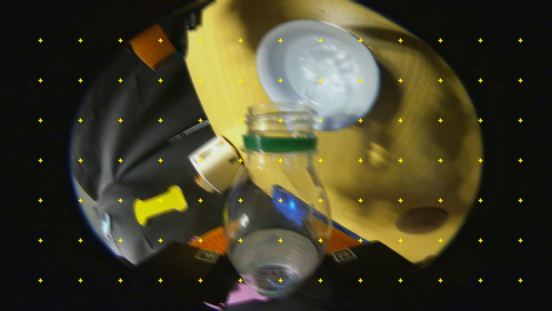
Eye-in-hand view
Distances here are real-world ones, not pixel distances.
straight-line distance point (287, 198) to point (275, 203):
0.3 inches
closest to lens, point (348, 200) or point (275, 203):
Point (275, 203)
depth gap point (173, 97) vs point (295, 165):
19.7 inches
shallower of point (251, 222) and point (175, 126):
Point (251, 222)
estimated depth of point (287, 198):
2.7 inches
